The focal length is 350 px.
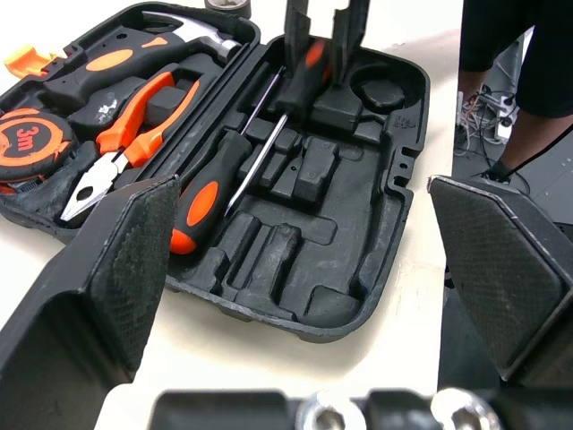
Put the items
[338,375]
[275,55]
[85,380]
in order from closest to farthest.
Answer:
[85,380]
[338,375]
[275,55]

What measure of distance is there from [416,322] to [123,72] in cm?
27.6

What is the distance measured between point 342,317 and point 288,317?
33mm

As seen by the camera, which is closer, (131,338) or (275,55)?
(131,338)

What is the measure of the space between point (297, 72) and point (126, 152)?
0.14m

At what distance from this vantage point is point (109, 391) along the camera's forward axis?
0.07 metres

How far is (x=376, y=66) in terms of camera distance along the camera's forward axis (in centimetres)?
29.6

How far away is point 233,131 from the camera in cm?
24.1

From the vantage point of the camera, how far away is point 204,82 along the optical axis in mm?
270

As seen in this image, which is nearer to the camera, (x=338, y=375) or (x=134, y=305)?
(x=134, y=305)

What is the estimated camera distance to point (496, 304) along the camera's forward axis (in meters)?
0.07

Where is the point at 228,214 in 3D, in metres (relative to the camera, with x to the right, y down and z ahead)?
(-0.036, 0.000, 0.221)

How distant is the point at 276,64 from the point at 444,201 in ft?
0.81

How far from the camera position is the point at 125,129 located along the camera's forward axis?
0.798 feet

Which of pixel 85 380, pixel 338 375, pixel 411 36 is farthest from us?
pixel 411 36

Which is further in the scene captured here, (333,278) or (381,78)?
(381,78)

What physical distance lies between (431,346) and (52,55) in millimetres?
352

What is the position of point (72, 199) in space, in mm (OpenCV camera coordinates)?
(-133, -10, 215)

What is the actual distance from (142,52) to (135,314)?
0.901 feet

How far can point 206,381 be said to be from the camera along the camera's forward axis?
183 millimetres

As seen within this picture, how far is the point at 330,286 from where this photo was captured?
0.669 ft

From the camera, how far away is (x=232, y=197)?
8.84 inches

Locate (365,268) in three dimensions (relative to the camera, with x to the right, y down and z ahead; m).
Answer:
(0.043, 0.029, 0.191)
